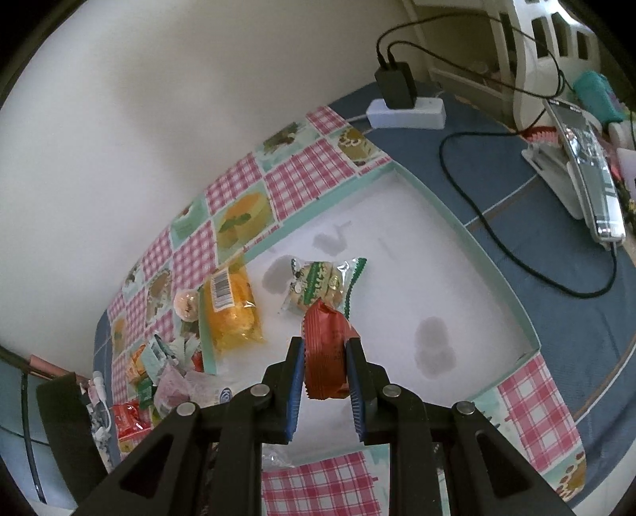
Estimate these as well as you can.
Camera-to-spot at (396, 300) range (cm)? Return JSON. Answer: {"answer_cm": 20.8}
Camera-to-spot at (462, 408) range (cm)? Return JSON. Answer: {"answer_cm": 6.2}
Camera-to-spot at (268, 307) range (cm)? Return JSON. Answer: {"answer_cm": 27.0}
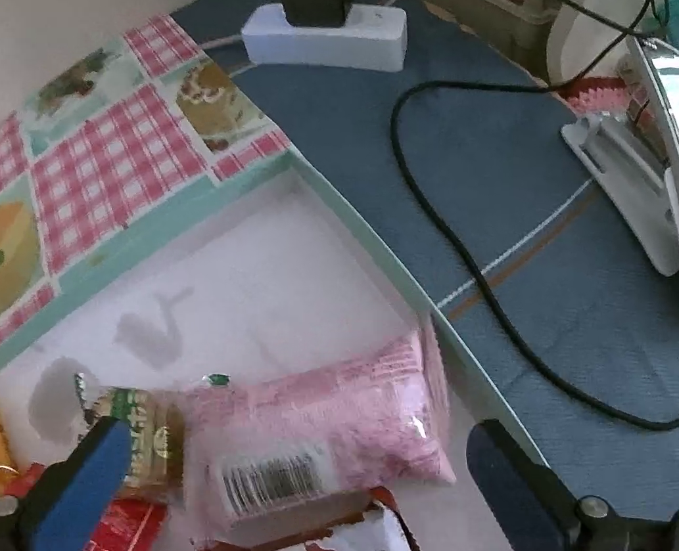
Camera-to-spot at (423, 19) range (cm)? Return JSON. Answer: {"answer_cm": 28.4}
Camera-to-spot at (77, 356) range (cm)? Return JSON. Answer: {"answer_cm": 18.2}
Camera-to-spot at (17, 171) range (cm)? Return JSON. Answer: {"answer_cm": 24.8}
